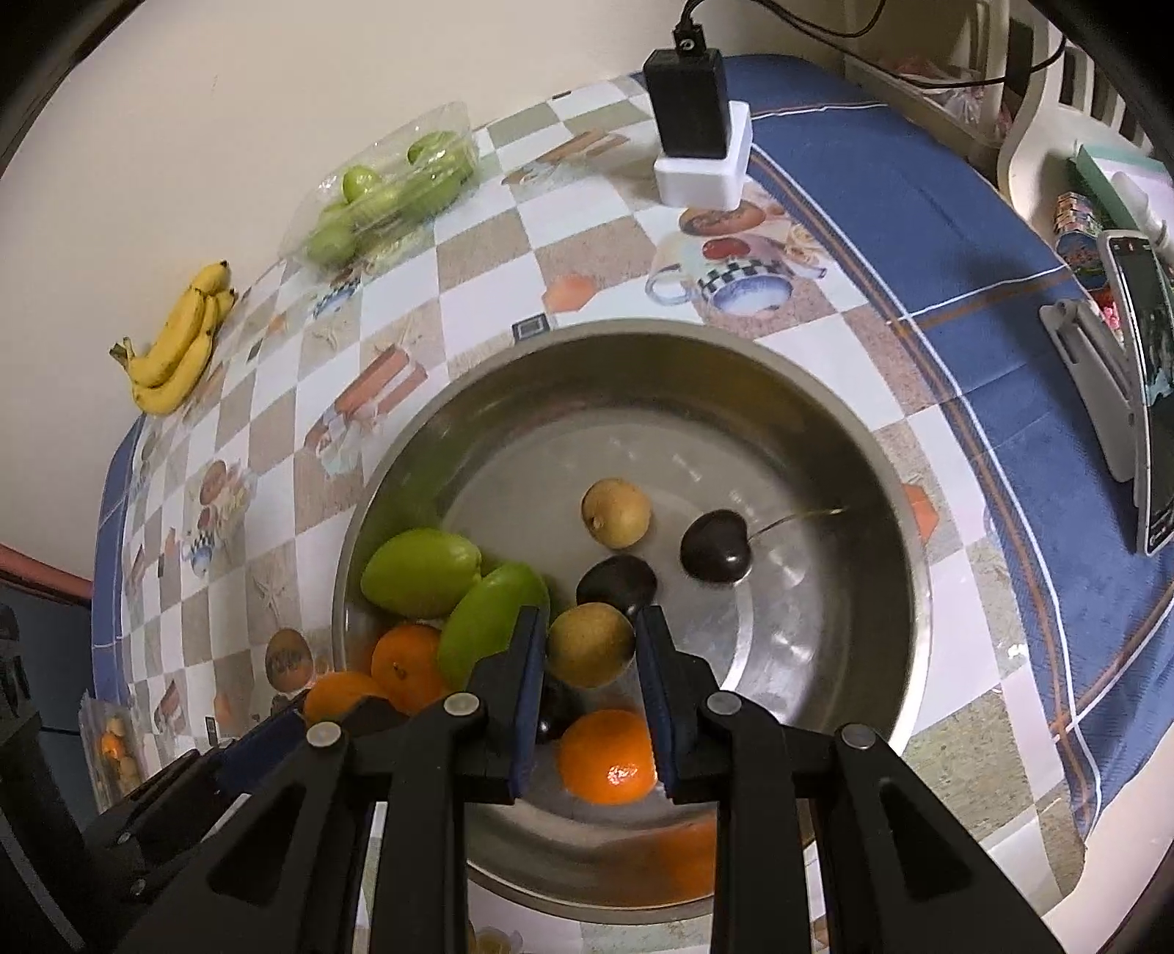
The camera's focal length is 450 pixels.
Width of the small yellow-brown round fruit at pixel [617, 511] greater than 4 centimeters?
no
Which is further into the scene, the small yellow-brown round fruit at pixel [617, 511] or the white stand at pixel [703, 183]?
Between the small yellow-brown round fruit at pixel [617, 511] and the white stand at pixel [703, 183], the greater distance from the camera belongs to the white stand.
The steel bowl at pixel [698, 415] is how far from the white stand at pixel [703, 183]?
Going straight from the white stand at pixel [703, 183] to the steel bowl at pixel [698, 415] covers 15.2 centimeters.
